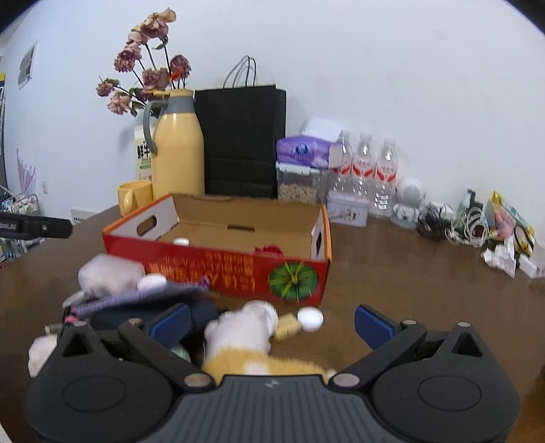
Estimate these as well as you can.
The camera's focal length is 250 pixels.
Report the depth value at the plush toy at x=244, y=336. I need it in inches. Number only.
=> 7.8
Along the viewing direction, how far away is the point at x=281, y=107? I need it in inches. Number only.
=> 22.9
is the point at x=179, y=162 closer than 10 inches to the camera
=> no
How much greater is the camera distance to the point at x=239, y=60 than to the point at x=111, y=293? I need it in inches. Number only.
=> 13.5
